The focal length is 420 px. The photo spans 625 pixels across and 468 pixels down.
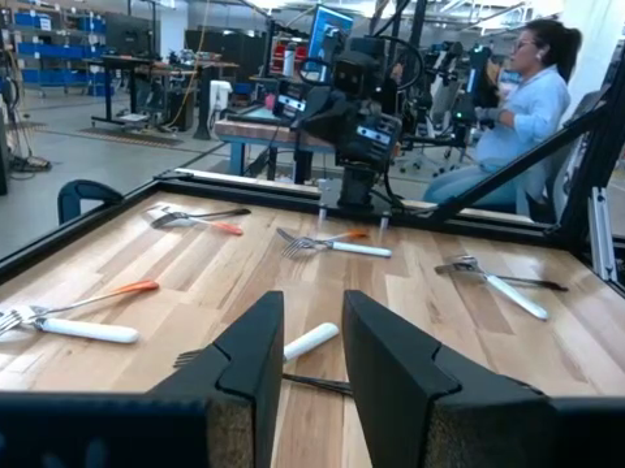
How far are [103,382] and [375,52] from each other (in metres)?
0.54

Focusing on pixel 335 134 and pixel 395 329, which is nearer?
pixel 395 329

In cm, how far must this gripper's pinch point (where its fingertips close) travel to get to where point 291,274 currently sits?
42.3

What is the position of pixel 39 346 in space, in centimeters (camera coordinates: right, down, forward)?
(-23.4, 9.7, 34.1)

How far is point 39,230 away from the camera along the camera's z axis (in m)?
2.49

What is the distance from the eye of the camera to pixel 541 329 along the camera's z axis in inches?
18.97

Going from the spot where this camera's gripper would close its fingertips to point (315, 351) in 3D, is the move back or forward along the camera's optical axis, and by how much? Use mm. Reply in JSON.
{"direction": "forward", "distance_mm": 282}

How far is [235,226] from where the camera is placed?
2.143 feet

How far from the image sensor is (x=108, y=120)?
5.24 m

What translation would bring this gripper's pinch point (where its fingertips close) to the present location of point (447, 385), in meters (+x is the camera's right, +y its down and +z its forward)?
(0.018, 0.002, -0.048)

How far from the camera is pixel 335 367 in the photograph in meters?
0.38

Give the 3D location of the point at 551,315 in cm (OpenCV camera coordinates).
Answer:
(28.1, 9.7, 51.8)

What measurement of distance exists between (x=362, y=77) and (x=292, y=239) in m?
0.25

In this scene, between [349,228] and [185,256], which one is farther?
[349,228]

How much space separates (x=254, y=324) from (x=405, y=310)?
423mm

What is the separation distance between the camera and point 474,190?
722 millimetres

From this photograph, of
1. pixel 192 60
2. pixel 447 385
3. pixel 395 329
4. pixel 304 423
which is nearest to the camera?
pixel 447 385

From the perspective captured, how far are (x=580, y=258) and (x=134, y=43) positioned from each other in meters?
5.13

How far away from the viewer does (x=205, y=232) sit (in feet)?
2.04

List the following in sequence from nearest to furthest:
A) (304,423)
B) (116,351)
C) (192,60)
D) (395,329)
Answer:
(395,329)
(304,423)
(116,351)
(192,60)

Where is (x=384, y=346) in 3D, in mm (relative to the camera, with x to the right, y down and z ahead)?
(12, 20, 75)

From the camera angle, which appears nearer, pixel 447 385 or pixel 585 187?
pixel 447 385

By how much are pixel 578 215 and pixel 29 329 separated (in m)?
0.78

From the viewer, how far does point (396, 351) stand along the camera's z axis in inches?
2.86

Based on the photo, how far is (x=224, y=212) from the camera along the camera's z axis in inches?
27.95

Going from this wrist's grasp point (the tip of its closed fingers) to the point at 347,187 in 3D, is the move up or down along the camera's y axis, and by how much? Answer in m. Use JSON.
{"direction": "up", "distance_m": 0.101}

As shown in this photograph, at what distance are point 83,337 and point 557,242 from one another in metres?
0.72
